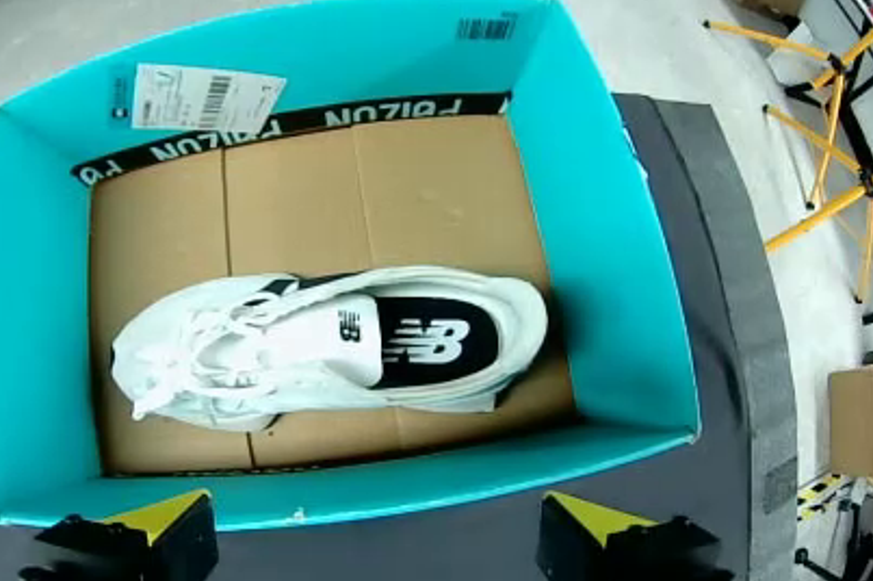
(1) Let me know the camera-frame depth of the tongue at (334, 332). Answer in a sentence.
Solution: In camera coordinates, the tongue at (334, 332) has a depth of 25.0 cm.
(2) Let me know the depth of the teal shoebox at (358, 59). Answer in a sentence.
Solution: In camera coordinates, the teal shoebox at (358, 59) has a depth of 27.8 cm.
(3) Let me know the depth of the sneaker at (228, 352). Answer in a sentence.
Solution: In camera coordinates, the sneaker at (228, 352) has a depth of 25.8 cm.
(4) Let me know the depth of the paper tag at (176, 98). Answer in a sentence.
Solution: In camera coordinates, the paper tag at (176, 98) has a depth of 27.8 cm.
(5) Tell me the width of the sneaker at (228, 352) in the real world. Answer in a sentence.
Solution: The sneaker at (228, 352) has a width of 7.4 cm.
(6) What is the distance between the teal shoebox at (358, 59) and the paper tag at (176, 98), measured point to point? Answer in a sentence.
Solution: A straight line from the teal shoebox at (358, 59) to the paper tag at (176, 98) would be 13.5 cm long.
